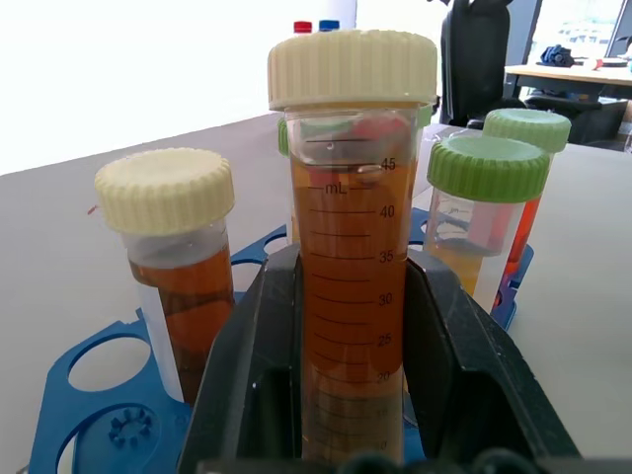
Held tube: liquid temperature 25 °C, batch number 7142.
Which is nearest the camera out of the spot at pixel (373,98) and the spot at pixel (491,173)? the spot at pixel (373,98)
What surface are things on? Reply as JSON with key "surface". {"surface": "light grey table"}
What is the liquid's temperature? 25 °C
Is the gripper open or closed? It is closed around a tube, with its fingers held apart by it.
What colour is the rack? The rack is blue.
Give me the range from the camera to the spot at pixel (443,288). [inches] 3.0 inches
